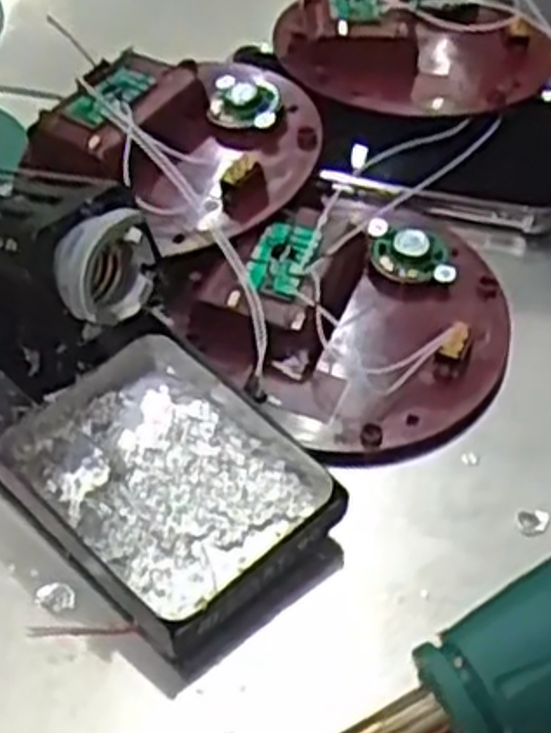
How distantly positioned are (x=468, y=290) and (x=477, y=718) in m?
0.231

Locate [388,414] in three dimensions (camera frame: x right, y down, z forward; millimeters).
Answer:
(41, 18, 394)

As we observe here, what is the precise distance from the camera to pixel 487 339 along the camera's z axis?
0.409 m

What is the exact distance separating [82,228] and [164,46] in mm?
275

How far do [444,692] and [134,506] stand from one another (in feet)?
0.511

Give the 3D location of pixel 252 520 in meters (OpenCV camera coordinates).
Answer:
(-0.007, 0.050, 0.350)

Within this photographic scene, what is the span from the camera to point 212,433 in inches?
14.64

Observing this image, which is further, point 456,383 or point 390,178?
point 390,178

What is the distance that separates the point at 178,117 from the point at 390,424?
0.512 feet

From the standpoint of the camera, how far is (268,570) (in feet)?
1.091

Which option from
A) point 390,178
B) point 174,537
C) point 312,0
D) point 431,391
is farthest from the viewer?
point 312,0

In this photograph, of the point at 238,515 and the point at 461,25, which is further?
the point at 461,25

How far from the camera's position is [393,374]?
0.390 m

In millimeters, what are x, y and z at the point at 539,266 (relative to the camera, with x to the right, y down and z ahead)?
(106, -39, 446)

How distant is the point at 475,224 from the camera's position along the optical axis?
45.2 cm

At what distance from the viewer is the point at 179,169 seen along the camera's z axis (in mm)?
430

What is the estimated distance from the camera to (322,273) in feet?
1.313

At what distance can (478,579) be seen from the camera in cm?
35.1

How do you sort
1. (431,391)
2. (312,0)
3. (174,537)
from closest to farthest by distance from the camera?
1. (174,537)
2. (431,391)
3. (312,0)

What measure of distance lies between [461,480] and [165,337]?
112 millimetres

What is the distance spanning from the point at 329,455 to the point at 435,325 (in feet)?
0.245

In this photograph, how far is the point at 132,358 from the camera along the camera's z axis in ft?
1.245
